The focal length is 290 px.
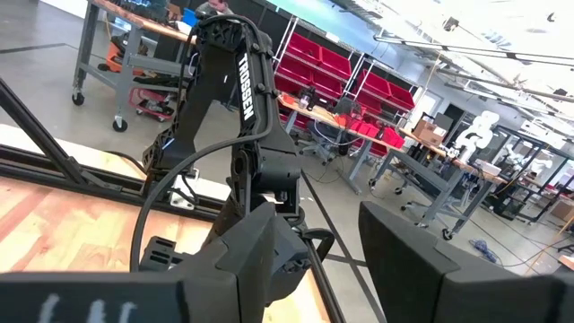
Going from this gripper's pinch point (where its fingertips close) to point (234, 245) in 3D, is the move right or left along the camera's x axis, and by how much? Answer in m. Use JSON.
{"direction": "left", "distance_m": 0.024}

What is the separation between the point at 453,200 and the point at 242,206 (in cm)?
371.9

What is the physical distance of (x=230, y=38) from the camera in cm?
40.5

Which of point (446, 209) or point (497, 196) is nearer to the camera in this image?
point (446, 209)

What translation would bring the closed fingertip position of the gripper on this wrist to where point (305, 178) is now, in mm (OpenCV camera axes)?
(192, 161, 3311)

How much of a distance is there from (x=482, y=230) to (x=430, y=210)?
4.711 ft

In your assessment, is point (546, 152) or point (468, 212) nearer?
point (468, 212)

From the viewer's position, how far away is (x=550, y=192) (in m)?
4.838

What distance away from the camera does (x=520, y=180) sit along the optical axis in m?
4.812

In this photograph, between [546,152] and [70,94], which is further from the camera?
[546,152]

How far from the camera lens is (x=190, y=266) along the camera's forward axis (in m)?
0.061

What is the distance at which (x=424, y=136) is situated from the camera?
3517mm

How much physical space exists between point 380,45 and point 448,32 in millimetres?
1112

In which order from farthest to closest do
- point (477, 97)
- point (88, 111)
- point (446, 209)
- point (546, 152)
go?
point (477, 97) → point (546, 152) → point (446, 209) → point (88, 111)

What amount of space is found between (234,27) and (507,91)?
245.48 inches

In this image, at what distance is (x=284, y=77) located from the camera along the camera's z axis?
393.1 centimetres

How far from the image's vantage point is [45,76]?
9.448 ft

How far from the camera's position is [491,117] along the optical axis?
2.822 m

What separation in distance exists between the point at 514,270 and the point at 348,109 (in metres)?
2.643

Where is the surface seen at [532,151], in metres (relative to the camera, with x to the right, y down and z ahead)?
(3.989, -0.192, 4.655)

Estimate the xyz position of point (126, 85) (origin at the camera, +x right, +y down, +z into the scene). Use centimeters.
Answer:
(-152.8, -72.7, 269.3)

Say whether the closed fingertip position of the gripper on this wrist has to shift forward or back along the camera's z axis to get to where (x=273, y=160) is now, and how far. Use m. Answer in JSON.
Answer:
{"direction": "forward", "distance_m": 0.221}

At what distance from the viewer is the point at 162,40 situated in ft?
8.958

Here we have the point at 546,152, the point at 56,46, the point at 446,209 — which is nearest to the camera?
the point at 446,209

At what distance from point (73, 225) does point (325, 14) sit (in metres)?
5.208

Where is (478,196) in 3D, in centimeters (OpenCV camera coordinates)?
(221.3, 38.5, 332.2)

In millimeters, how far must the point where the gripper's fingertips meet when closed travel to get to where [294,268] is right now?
220
